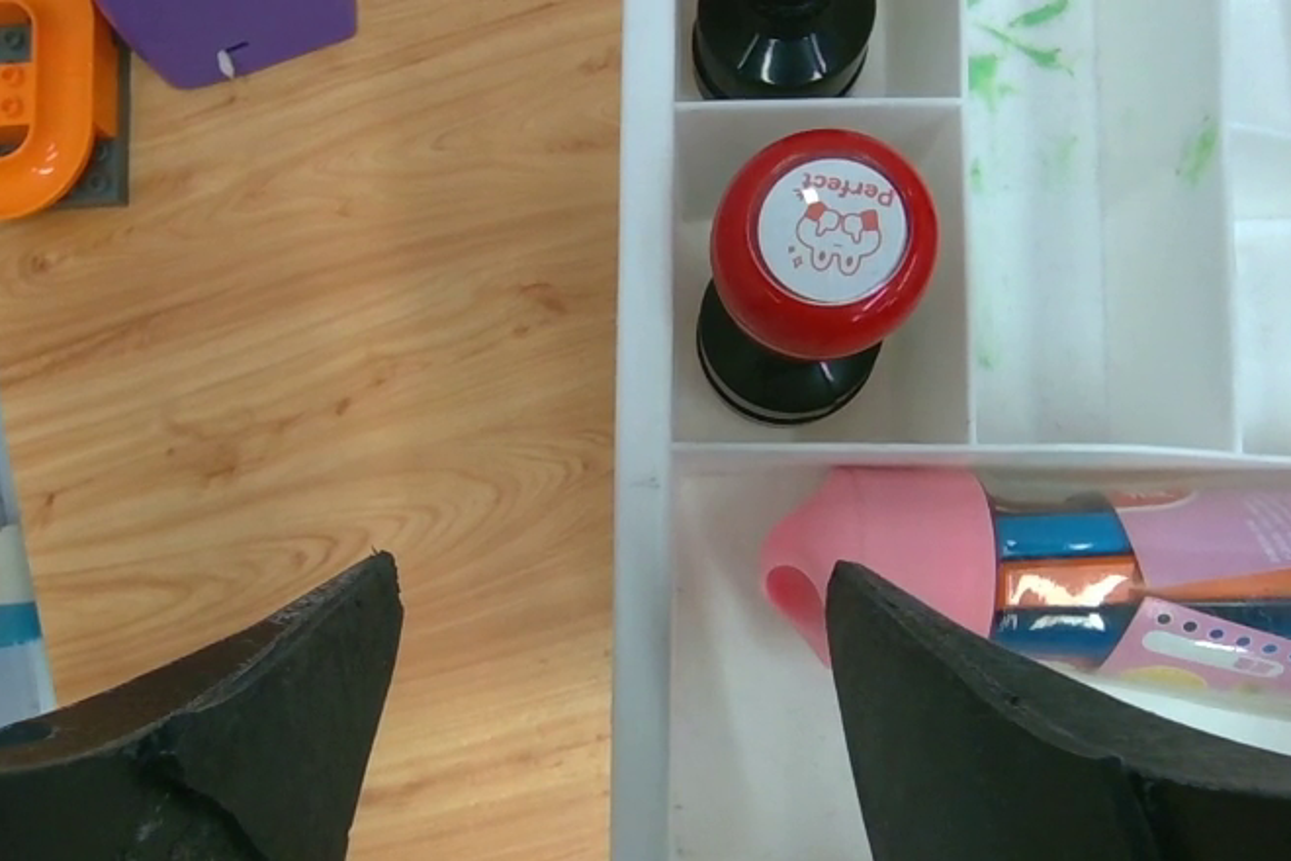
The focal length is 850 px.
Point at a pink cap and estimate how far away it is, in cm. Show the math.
Position in the image: (894, 519)
Endpoints: (764, 576), (991, 538)
Span in pixels = sqrt((991 - 764)**2 + (576 - 538)**2) = 230 px
True span ~ 4.5 cm
Distance from the camera = focal length * true span / span in pixels = 850 * 4.5 / 230 = 16.6 cm
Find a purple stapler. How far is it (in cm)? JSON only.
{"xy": [239, 44], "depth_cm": 41.5}
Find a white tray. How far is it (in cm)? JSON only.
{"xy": [1172, 147], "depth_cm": 17.8}
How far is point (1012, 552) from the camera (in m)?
0.155
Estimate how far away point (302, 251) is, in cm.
42.7
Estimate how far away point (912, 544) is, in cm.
15.5
